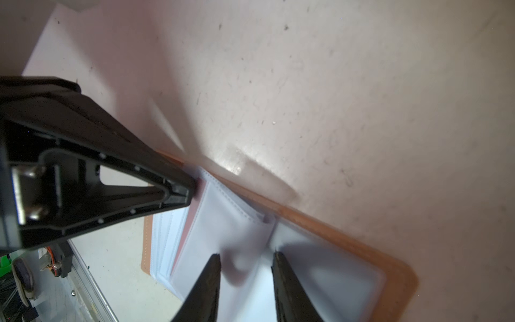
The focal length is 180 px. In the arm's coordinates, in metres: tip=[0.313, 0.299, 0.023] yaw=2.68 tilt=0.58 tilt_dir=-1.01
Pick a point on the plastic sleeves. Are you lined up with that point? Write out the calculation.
Plastic sleeves: pixel (239, 223)
Where the gripper would land: (253, 253)
Error right in the image: about -0.009 m
Error up in the image: about 0.016 m
Image right, in the arm's axes = (cos(yaw), sin(yaw)) = (cos(2.68), sin(2.68)) = (-0.895, 0.445)
Image up, in the arm's axes = (-sin(yaw), cos(yaw)) = (-0.445, -0.895)
Move = error right * image right + error up * image up = -0.009 * (-0.895, 0.445) + 0.016 * (-0.445, -0.895) = (0.001, -0.018) m
Goal = tip + move = (0.313, 0.299) + (0.001, -0.018) = (0.314, 0.281) m
Length of the move = sqrt(0.001^2 + (-0.018)^2) = 0.018 m
Lined up (within 0.02 m)? 0.018 < 0.02, so yes
